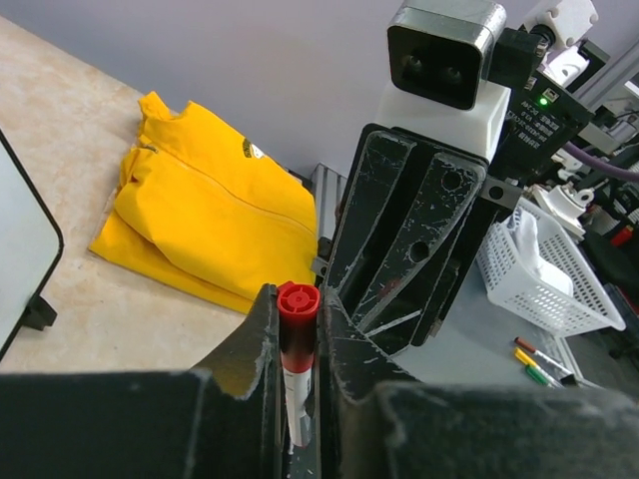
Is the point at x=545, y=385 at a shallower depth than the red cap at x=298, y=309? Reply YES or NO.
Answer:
NO
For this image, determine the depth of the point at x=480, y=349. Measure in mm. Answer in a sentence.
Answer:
From the lens, the point at x=480, y=349 is about 704 mm away.
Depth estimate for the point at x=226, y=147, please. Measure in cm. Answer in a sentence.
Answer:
The camera is separated from the point at x=226, y=147 by 59.7 cm.
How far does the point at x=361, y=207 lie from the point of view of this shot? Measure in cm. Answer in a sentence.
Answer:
From where the picture was taken, the point at x=361, y=207 is about 19.8 cm away.
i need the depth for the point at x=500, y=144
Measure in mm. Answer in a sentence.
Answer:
In this image, the depth of the point at x=500, y=144 is roughly 245 mm.
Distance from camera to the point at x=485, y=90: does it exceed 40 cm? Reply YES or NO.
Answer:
NO
